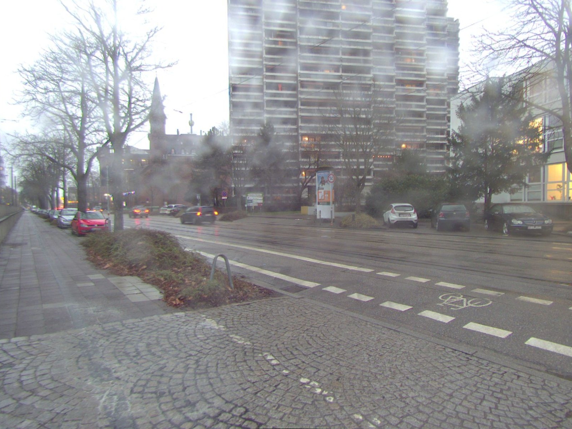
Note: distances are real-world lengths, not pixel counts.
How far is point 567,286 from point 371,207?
24003mm

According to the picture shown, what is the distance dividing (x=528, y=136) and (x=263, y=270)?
20.1 m

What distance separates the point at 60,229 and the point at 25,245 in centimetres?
1017

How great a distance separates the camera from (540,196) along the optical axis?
91.2 feet

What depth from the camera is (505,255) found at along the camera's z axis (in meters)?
9.39

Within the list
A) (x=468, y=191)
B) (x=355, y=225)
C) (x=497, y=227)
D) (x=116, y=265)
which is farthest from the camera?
(x=468, y=191)

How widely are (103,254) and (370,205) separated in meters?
23.6

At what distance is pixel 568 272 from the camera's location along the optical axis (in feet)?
23.1

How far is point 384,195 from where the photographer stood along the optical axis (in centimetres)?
2881

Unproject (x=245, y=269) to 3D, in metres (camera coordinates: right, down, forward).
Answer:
(-1.03, 1.33, 8.86)

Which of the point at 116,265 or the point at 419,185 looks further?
the point at 419,185

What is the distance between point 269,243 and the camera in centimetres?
1316

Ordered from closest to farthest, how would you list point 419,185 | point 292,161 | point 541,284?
1. point 541,284
2. point 419,185
3. point 292,161

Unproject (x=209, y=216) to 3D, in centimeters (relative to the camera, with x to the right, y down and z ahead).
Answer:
(-625, 19, 2884)

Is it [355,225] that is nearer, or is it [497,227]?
[497,227]

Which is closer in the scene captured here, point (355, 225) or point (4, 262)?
point (4, 262)

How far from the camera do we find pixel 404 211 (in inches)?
826

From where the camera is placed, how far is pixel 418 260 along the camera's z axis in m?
8.88

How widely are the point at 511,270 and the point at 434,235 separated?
788cm

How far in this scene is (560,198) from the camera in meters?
25.9

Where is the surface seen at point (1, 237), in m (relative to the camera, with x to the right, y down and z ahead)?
(-12.88, 1.02, 16.15)

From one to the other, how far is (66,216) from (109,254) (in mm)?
21270

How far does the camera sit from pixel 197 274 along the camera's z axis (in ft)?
24.4
